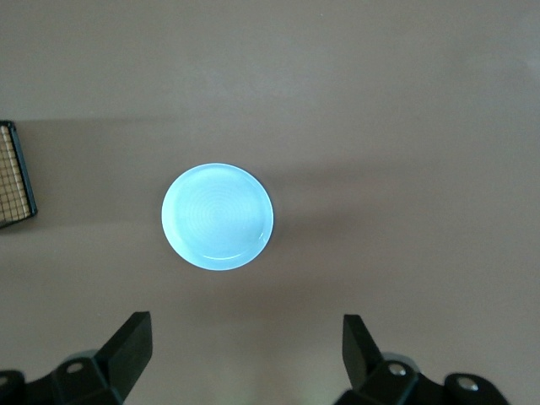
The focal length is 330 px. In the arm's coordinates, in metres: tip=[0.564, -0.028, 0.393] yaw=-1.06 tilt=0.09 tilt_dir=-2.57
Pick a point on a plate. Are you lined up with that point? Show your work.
Plate: pixel (216, 210)
Spot straight below the gripper: (261, 192)
Error right in the image: about -0.079 m
Error up in the image: about -0.032 m
Image right, in the arm's axes = (cos(yaw), sin(yaw)) = (cos(-1.06), sin(-1.06)) = (0.489, -0.872)
Image up, in the arm's axes = (-sin(yaw), cos(yaw)) = (0.872, 0.489)
Move = error right * image right + error up * image up = -0.079 * (0.489, -0.872) + (-0.032) * (0.872, 0.489) = (-0.067, 0.053) m
New position = tip + move = (0.564, -0.028) + (-0.067, 0.053) = (0.497, 0.025) m
Length of the move = sqrt((-0.067)^2 + 0.053^2) = 0.085 m
Lined up (within 0.02 m)? 0.085 >= 0.02, so no
